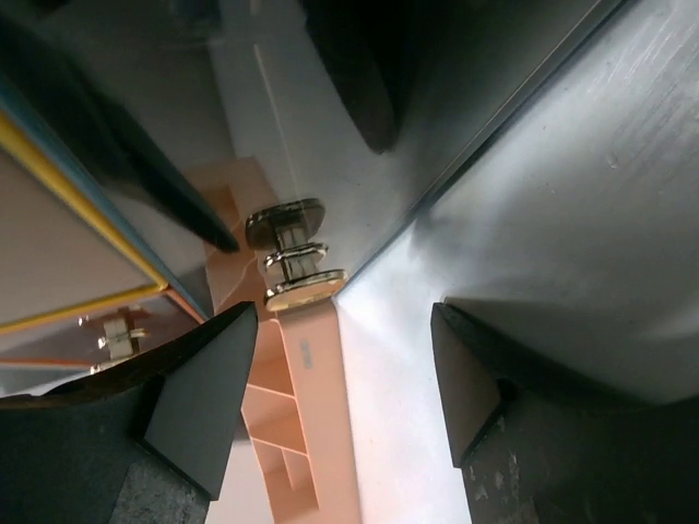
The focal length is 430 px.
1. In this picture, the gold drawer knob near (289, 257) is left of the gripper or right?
Left for the gold drawer knob near (289, 257).
